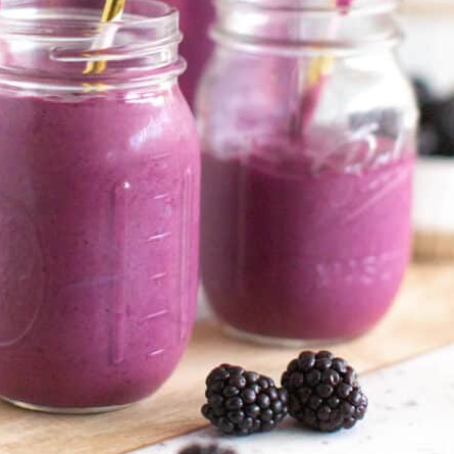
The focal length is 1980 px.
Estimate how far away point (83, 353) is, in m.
0.62
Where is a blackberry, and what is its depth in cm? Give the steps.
Pixel: (243, 401)
Edge pixels: (205, 390), (286, 413)
Size in pixels = sqrt((286 - 205)^2 + (413 - 390)^2) = 84 px
Real size ≈ 2.6 cm
Distance from the camera = focal length * real size / size in pixels = 1980 * 2.6 / 84 = 61.3 cm
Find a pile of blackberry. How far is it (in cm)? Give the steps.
Pixel: (298, 395)
Edge pixels: (202, 407), (361, 391)
Size in pixels = sqrt((361 - 202)^2 + (407 - 391)^2) = 160 px
Real size ≈ 5.0 cm
Distance from the camera = focal length * real size / size in pixels = 1980 * 5.0 / 160 = 61.9 cm
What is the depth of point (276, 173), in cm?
68.4
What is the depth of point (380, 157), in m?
0.70
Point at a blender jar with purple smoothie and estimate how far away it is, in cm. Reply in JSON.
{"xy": [73, 204], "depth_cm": 61.0}
